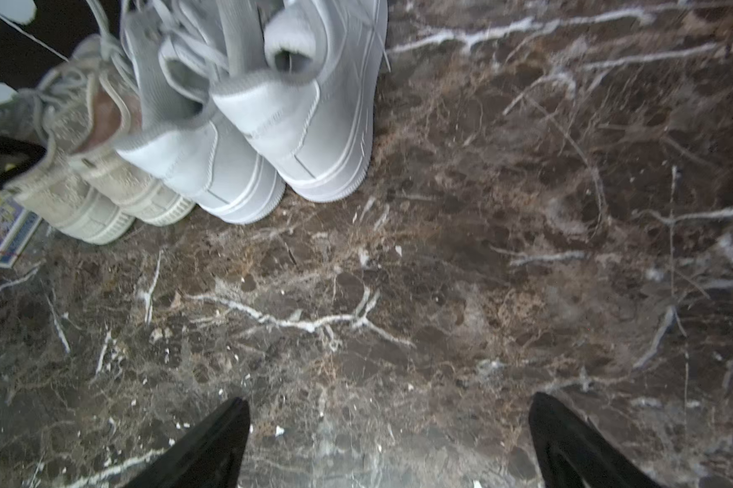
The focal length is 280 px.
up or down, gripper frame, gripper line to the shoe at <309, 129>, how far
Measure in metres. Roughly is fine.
Target offset 0.07 metres up.
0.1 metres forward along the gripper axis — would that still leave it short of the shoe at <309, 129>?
yep
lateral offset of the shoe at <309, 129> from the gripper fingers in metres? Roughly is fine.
0.05 metres to the left.
